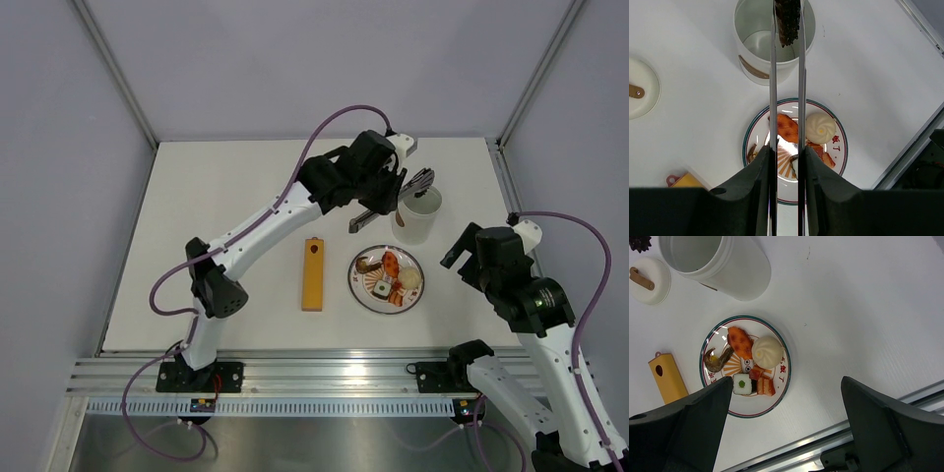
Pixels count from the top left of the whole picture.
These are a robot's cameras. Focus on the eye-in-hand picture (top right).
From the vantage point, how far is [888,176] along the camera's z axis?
451 mm

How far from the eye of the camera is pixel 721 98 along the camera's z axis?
0.397m

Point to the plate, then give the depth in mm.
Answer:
(760, 133), 393 mm

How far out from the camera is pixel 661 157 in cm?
37.8

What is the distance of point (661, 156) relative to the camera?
37.8cm

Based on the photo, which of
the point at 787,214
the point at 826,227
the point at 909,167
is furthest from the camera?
the point at 909,167

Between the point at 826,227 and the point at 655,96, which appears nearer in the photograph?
the point at 826,227

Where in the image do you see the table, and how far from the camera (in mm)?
(878,73), 447 mm

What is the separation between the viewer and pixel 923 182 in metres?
0.415

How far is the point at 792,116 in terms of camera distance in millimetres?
407

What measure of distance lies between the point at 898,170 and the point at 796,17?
405mm

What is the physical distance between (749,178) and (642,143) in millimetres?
371

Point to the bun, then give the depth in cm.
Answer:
(820, 127), 37.7 cm

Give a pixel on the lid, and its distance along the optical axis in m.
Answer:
[639, 103], 0.356 m

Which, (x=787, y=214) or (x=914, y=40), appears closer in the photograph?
(x=787, y=214)

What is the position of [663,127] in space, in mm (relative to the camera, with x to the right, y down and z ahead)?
(-218, 17, 380)

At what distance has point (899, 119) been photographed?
45.2 centimetres

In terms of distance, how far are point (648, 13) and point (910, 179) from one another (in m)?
0.602

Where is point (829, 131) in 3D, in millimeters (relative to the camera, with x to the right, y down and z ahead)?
(77, 24, 380)

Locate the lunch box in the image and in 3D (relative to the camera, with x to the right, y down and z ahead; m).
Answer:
(756, 45), at (-0.056, -0.135, 0.401)

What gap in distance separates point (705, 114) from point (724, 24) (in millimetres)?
171

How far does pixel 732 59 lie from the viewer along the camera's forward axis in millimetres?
401
